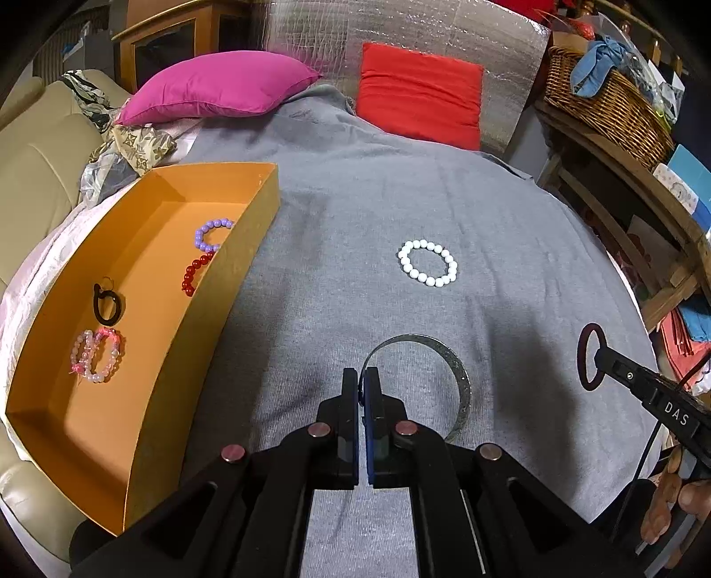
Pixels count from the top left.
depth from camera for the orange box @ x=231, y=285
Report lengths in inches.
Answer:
~9 in
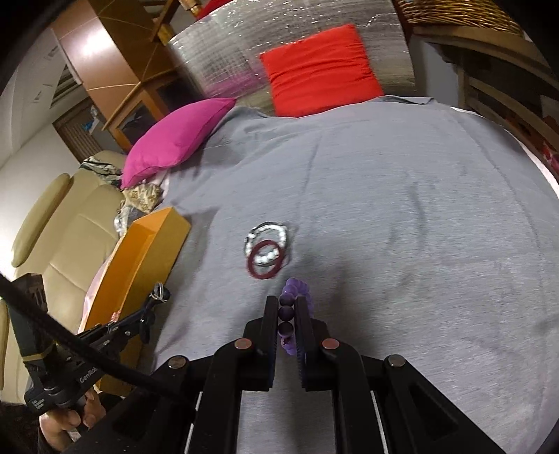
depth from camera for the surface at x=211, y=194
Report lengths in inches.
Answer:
~18 in
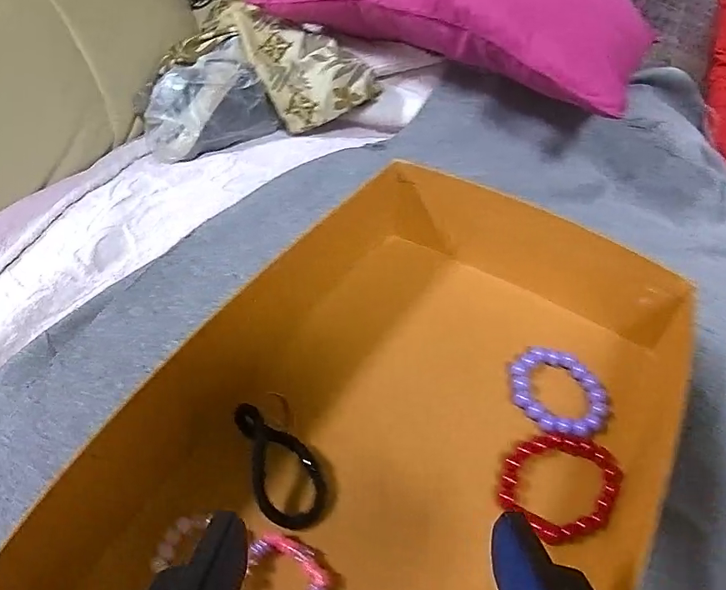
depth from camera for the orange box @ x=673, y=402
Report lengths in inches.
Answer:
~8 in
